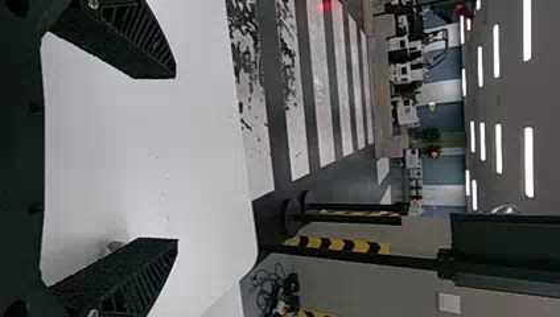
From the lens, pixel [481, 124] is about 8.732 metres away.
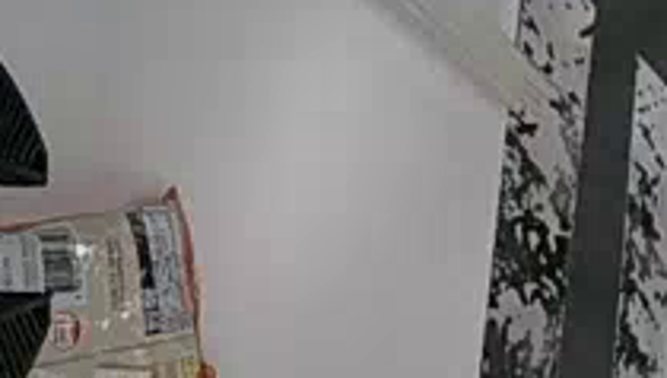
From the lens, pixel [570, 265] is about 2.169 metres away.
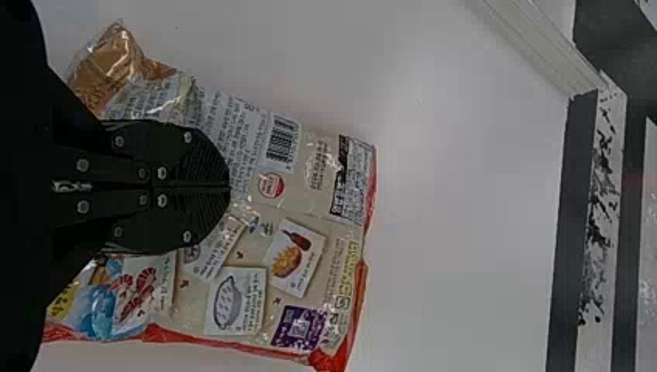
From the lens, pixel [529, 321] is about 0.391 metres away.
